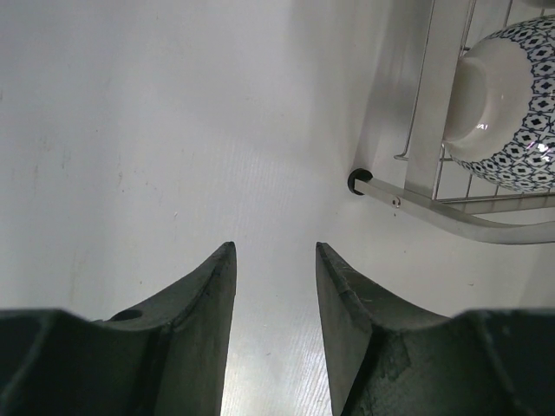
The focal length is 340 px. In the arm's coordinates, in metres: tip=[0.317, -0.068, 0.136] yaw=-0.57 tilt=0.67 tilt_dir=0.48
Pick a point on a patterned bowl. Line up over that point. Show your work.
Patterned bowl: pixel (499, 127)
Going straight down, the gripper lands at: (218, 187)
Offset right in the picture ≈ 0.146 m
Offset up in the picture ≈ 0.047 m
Picture right, in the arm's axes = (cos(yaw), sin(yaw)) = (cos(-0.57), sin(-0.57)) = (0.842, -0.540)
Picture up, in the arm's axes = (-sin(yaw), cos(yaw)) = (0.540, 0.842)
Move = offset right × picture right + offset up × picture up = 0.146 × (0.842, -0.540) + 0.047 × (0.540, 0.842) = (0.148, -0.039) m
Target = tip + move = (0.317, -0.068) + (0.148, -0.039) = (0.465, -0.107) m
Length of the move = √(0.148² + (-0.039)²) = 0.153 m
Already lined up (within 0.02 m)? 0.153 ≥ 0.02, so no
